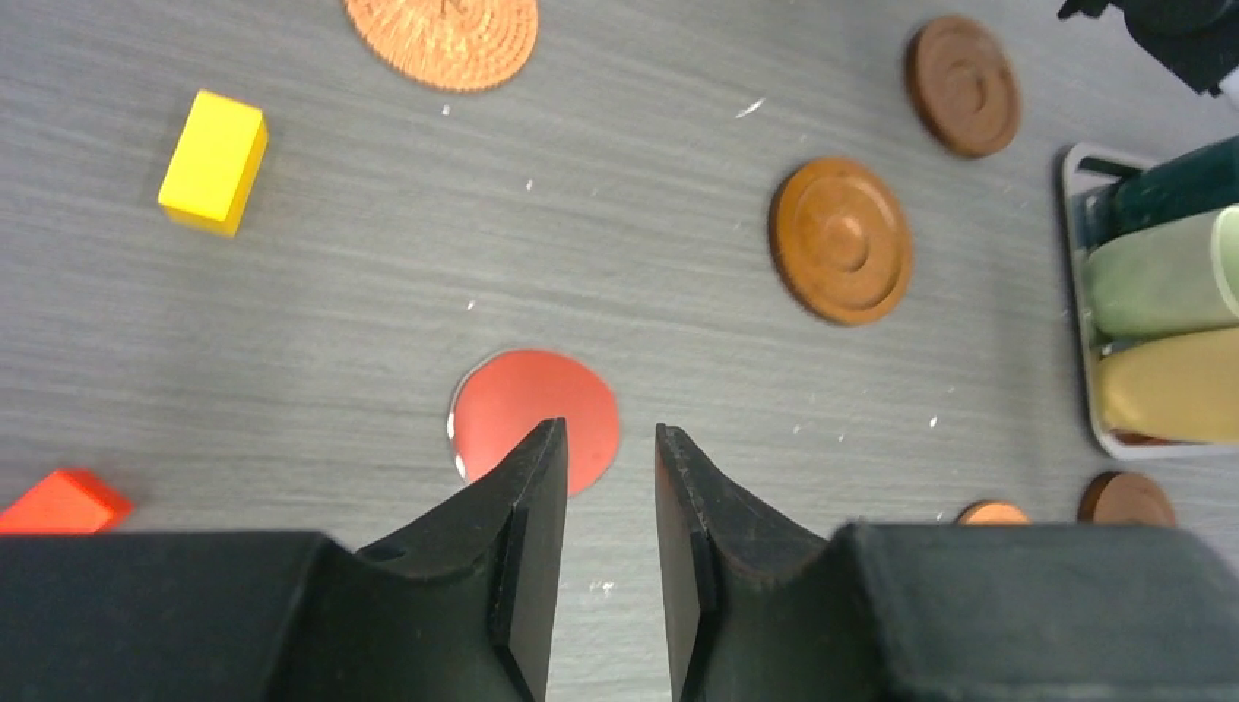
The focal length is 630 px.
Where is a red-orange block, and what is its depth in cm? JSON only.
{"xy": [70, 505], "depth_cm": 22.5}
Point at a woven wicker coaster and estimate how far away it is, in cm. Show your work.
Location: (453, 43)
Edges: (370, 46), (532, 46)
Size in the image = 532 - 370 = 162 px
Physical size ≈ 8.3 cm
Depth = focal length × physical size / size in the image = 630 × 8.3 / 162 = 32.3 cm
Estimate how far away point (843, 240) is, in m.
0.406
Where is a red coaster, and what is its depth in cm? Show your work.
Location: (531, 386)
Edges: (452, 408), (618, 430)
Size in the image = √((618 - 452)² + (430 - 408)²) = 167 px
Physical size ≈ 8.6 cm
Depth = focal length × physical size / size in the image = 630 × 8.6 / 167 = 32.4 cm
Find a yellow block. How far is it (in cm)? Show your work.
Location: (216, 157)
Edges: (193, 226), (235, 101)
Size in the image = √((235 - 193)² + (226 - 101)²) = 132 px
Physical size ≈ 5.5 cm
Depth = focal length × physical size / size in the image = 630 × 5.5 / 132 = 26.2 cm
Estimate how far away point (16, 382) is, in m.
0.243
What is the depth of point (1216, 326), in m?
0.435
